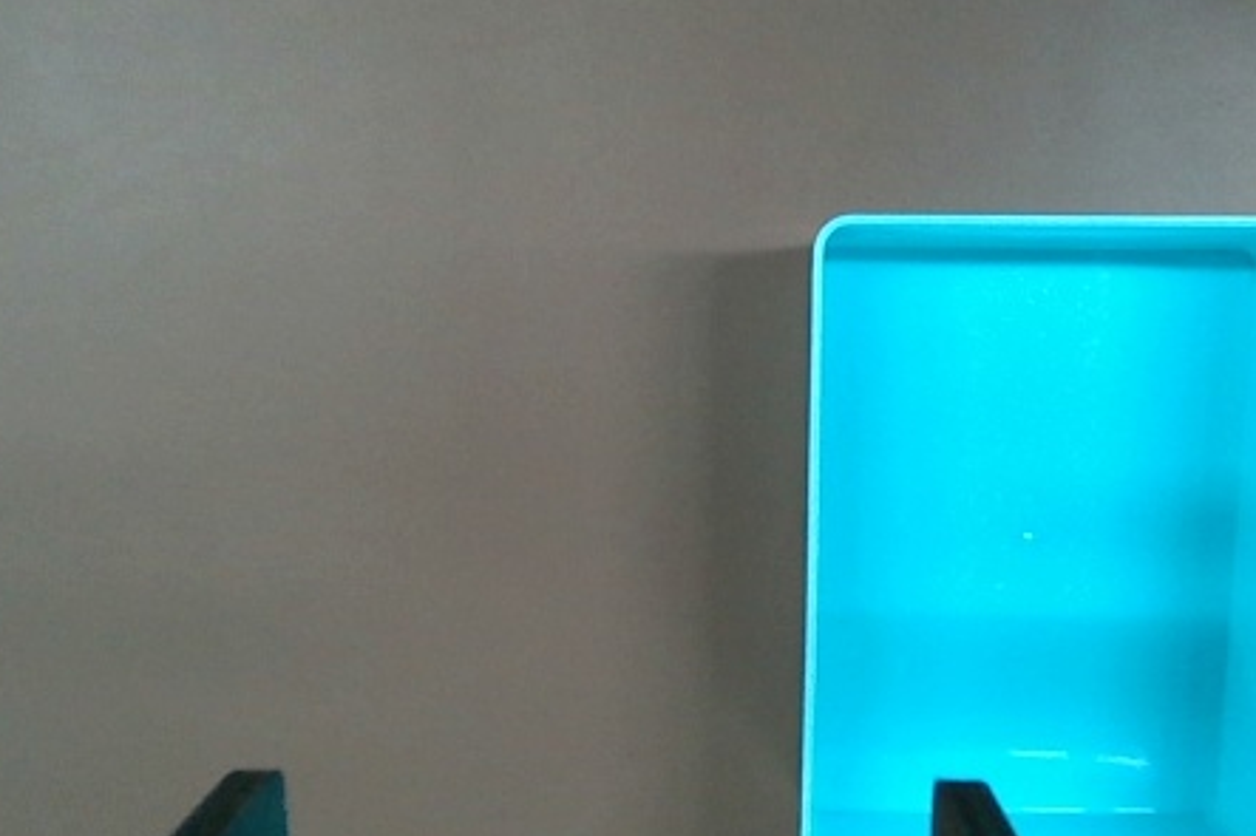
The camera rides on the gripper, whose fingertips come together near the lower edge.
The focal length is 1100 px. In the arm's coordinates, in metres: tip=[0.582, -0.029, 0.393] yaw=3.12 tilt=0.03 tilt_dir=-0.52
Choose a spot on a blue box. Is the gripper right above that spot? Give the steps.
Blue box: at (1022, 537)
Where the gripper would land: (680, 438)
Error right in the picture ~ 0.174 m
Error up in the picture ~ -0.053 m
Picture right, in the arm's axes = (cos(yaw), sin(yaw)) = (cos(3.12), sin(3.12)) = (-1.000, 0.022)
Picture up, in the arm's axes = (-sin(yaw), cos(yaw)) = (-0.022, -1.000)
Move = error right * picture right + error up * picture up = 0.174 * (-1.000, 0.022) + (-0.053) * (-0.022, -1.000) = (-0.173, 0.057) m
Goal = tip + move = (0.582, -0.029) + (-0.173, 0.057) = (0.409, 0.028) m
Length of the move = sqrt((-0.173)**2 + 0.057**2) = 0.182 m
Lined up (within 0.02 m)? 0.182 >= 0.02, so no
